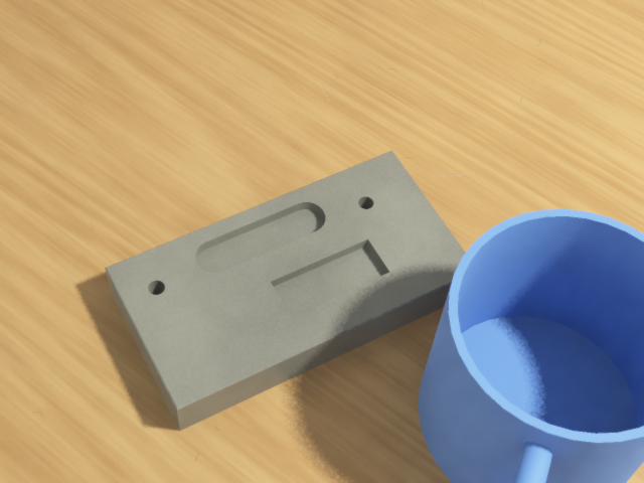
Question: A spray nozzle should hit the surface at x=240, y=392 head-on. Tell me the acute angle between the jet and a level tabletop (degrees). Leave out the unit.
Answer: 0

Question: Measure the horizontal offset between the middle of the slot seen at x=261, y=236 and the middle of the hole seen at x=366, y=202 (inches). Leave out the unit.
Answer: 1.8

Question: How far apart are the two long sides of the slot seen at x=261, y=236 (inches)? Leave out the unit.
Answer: 0.6

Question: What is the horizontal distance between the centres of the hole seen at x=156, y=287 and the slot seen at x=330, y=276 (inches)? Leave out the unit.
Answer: 2.7

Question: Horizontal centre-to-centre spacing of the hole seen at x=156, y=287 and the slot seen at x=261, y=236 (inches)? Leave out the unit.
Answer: 1.8

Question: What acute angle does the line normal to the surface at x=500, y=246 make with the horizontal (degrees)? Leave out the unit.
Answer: 0

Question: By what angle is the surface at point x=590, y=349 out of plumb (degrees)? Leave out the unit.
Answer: 89

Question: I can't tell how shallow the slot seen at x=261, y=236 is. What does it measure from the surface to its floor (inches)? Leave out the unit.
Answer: 0.2

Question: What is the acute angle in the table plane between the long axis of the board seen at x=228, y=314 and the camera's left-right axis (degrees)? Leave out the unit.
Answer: 29

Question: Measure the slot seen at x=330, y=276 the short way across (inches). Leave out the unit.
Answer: 0.7

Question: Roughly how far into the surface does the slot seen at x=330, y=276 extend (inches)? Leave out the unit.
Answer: 0.2

